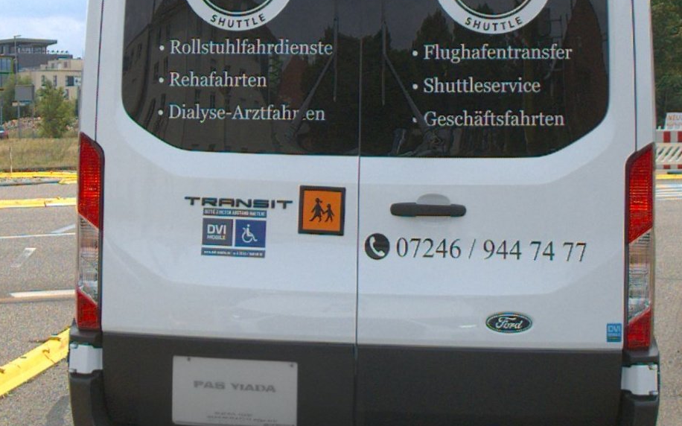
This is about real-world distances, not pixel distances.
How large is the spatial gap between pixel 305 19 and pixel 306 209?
59cm

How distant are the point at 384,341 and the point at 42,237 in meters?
11.2

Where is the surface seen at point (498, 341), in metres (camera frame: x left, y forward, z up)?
(-0.49, 3.87, -0.38)

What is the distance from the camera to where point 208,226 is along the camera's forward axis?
391 cm

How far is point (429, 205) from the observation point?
151 inches

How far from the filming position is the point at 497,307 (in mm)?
3802

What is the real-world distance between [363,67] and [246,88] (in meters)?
0.39

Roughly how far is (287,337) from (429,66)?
3.09 ft

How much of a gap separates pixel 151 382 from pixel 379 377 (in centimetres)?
75

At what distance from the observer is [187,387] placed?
377 centimetres

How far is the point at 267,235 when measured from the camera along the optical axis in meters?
3.89

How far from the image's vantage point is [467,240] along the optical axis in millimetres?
3833

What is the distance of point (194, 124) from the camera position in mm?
3979

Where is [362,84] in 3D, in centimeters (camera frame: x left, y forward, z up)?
(-7, 377, 38)

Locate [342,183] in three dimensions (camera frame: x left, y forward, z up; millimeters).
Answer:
(-6, 3820, 89)

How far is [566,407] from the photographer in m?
3.81

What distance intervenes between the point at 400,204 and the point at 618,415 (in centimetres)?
92

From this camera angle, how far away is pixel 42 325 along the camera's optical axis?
858 centimetres
